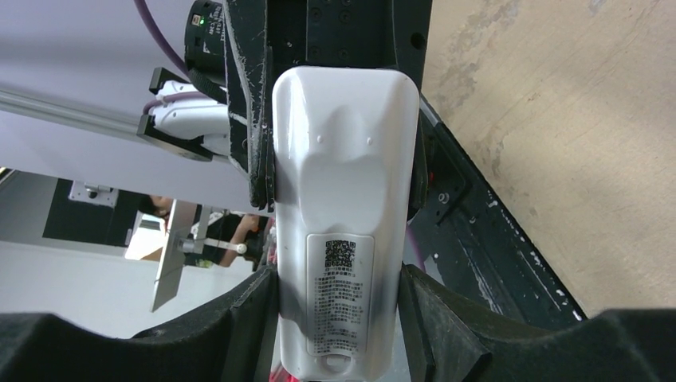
Can you tell how far the surface at (212,204) is from the camera?
about 100.2 centimetres
Can you tell how far the surface at (226,328) is from the camera?
about 9.2 centimetres
Can you tell how far the surface at (623,56) is from the camera?
about 26.9 centimetres
Can you tell how far the surface at (82,170) is from the camera?
about 87.1 centimetres
Can you tell how far the surface at (179,257) is from the camera?
about 119.5 centimetres
Can you tell how far the surface at (434,365) is from the camera?
about 10.9 centimetres
depth from camera for the surface at (602,235)
about 25.9 centimetres
Could you tell me how far apart the surface at (602,235) and the surface at (212,204) really are?
about 94.1 centimetres
